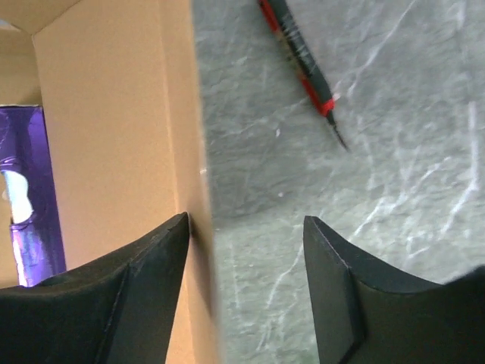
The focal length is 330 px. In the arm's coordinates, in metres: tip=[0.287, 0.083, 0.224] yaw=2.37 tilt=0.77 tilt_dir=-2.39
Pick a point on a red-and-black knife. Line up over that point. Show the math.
Red-and-black knife: at (294, 45)
Where the gripper would land: (246, 177)
Offset right in the image ≈ 0.046 m
Offset up in the image ≈ 0.130 m
Image right, in the arm's axes = (cos(yaw), sin(yaw)) = (cos(2.37), sin(2.37)) = (-0.717, 0.697)
Image up, in the arm's axes = (-sin(yaw), cos(yaw)) = (-0.697, -0.717)
Move = offset right * image right + offset up * image up = 0.046 * (-0.717, 0.697) + 0.130 * (-0.697, -0.717) = (-0.124, -0.061) m
Goal = tip + move = (0.287, 0.083) + (-0.124, -0.061) = (0.163, 0.022) m
Distance to move = sqrt((-0.124)^2 + (-0.061)^2) = 0.138 m
Already lined up (within 0.02 m)? 0.138 >= 0.02, so no
